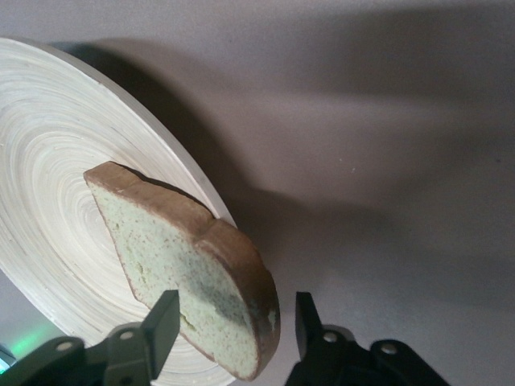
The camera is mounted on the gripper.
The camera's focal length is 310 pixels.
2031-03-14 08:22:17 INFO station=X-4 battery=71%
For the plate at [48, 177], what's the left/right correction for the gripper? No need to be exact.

6 inches to the left

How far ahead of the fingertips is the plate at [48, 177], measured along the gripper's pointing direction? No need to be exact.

4 inches

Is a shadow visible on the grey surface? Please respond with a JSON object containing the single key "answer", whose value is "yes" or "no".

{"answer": "yes"}

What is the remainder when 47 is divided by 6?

The remainder is 5.

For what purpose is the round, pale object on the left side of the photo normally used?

It is normally used for holding or serving food.

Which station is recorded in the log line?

Station X-4

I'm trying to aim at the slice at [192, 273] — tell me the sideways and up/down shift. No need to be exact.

1 inch to the left, then 1 inch up

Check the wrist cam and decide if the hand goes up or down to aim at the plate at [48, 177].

up

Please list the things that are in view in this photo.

The photo shows a slice of bread, a round pale plate, two black gripper fingers and a grey surface.

